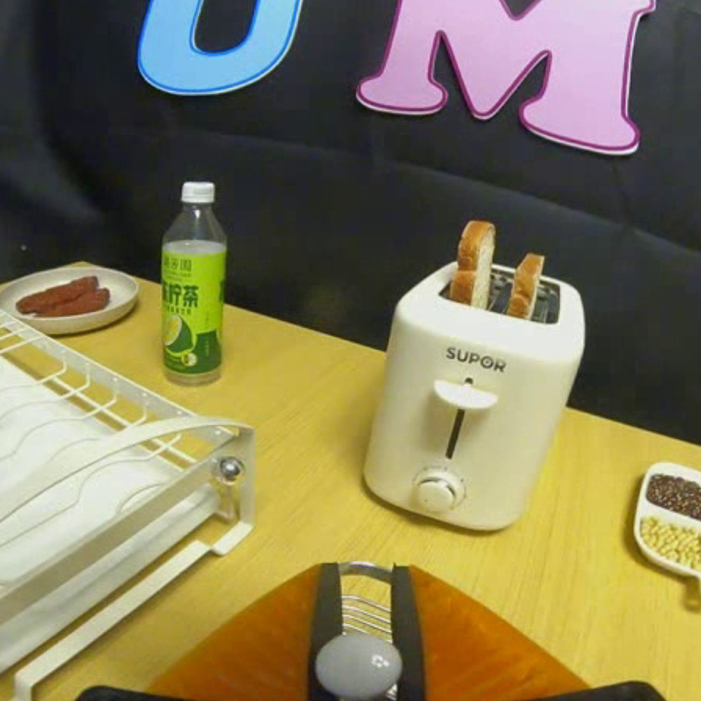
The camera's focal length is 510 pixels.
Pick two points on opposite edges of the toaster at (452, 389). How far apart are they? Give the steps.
Actual span ≈ 11.3 cm
Endpoints: (384, 374), (560, 415)
Span in the image = √((560 - 384)² + (415 - 374)²) = 181 px
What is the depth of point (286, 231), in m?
0.654
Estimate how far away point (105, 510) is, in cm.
29.8
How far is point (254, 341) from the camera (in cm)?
57.8
